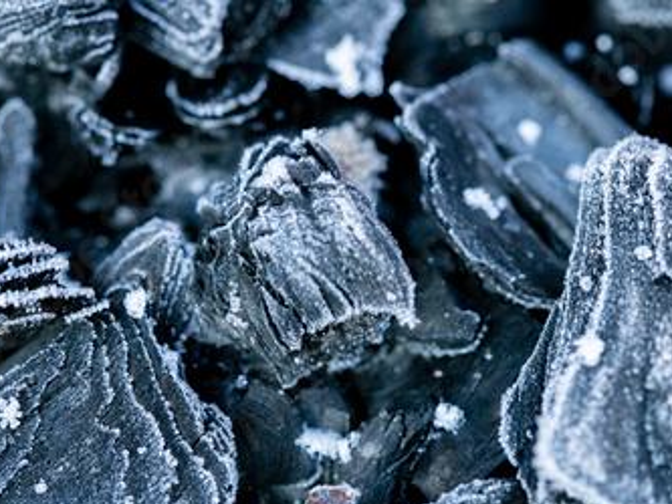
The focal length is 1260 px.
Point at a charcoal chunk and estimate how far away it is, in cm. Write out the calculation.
Position in the image: (509, 166)
Endpoints: (505, 45), (515, 301)
Span in the image = sqrt((515 - 505)^2 + (301 - 45)^2) = 256 px
Physical span ≈ 2.3 cm
Distance from the camera = focal length * physical span / span in the image = 1260 * 2.3 / 256 = 11.3 cm
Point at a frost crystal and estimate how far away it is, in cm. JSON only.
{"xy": [327, 444], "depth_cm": 10.4}
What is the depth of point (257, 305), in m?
0.097
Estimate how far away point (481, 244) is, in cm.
10.5
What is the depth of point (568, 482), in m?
0.085
